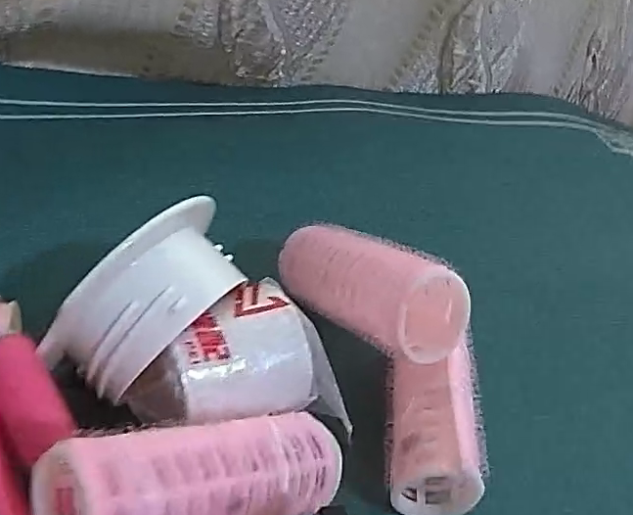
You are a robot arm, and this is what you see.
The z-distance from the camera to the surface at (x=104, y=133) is 29 cm.
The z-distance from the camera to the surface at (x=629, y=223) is 34 cm.
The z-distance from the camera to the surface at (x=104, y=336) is 13 cm.
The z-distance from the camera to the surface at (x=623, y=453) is 19 cm.
